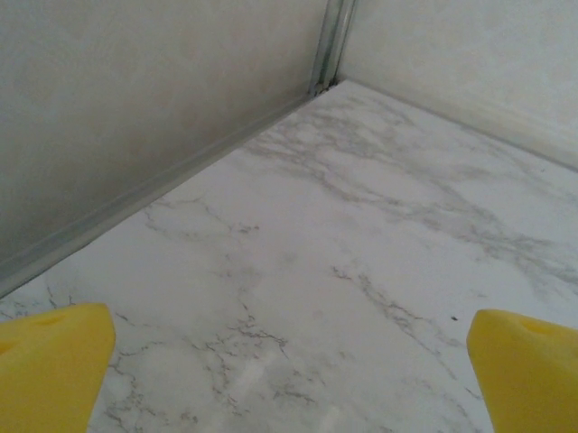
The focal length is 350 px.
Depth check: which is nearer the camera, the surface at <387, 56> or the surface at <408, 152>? the surface at <408, 152>
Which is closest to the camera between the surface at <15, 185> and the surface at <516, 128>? the surface at <15, 185>
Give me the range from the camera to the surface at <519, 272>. about 28.0cm
